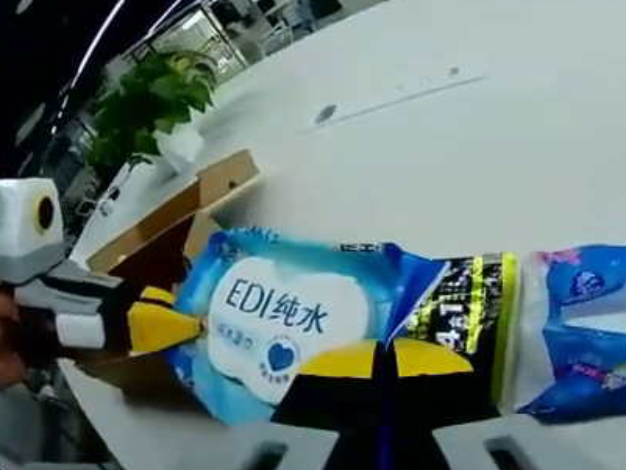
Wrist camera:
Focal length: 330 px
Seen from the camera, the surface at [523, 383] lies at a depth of 13.3 centimeters.
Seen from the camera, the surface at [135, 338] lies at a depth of 17.3 centimeters.
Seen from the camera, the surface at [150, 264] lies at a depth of 40.7 centimeters.
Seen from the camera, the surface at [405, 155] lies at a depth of 32.8 centimeters.
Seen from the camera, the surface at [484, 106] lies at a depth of 29.8 centimeters.
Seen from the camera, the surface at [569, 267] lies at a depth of 13.3 centimeters.
